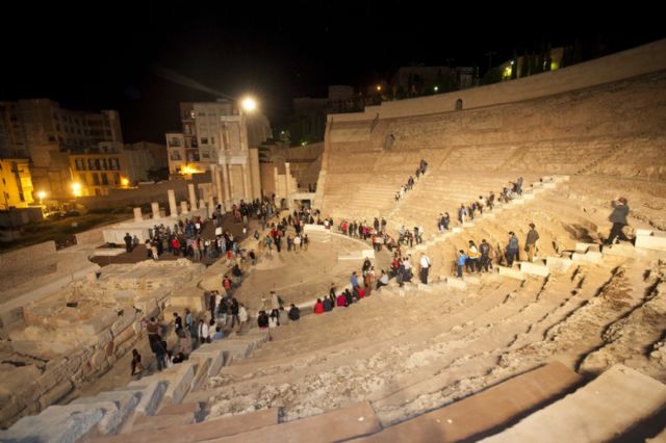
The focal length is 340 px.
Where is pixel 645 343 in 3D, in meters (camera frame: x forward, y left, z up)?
(4.41, -4.11, -1.61)

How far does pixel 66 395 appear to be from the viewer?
347 inches

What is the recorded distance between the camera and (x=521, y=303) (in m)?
7.02

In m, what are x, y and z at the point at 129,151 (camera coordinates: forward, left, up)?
(40.59, 24.62, 8.50)

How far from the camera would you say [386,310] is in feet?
29.6

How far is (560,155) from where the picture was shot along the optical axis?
1783 cm

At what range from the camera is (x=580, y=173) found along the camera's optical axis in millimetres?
15703

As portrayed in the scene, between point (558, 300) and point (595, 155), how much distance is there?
13.5m

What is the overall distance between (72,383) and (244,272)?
7.49 m

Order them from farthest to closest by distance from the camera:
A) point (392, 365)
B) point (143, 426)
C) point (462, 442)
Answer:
point (392, 365) > point (143, 426) > point (462, 442)

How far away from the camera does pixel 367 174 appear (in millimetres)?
27953

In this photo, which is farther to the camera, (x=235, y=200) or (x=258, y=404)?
(x=235, y=200)

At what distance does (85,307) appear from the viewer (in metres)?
12.5

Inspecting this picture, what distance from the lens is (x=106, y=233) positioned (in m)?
19.8

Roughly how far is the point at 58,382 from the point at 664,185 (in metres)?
19.3

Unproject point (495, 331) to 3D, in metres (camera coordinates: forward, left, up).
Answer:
(5.90, -2.87, -1.93)

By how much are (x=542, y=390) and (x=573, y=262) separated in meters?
5.69

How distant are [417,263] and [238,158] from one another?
69.2 feet

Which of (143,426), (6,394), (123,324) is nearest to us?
(143,426)

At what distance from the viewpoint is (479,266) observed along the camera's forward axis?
34.2ft

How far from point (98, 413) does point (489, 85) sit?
30.0 metres

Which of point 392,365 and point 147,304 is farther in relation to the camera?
point 147,304

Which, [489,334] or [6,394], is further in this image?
[6,394]
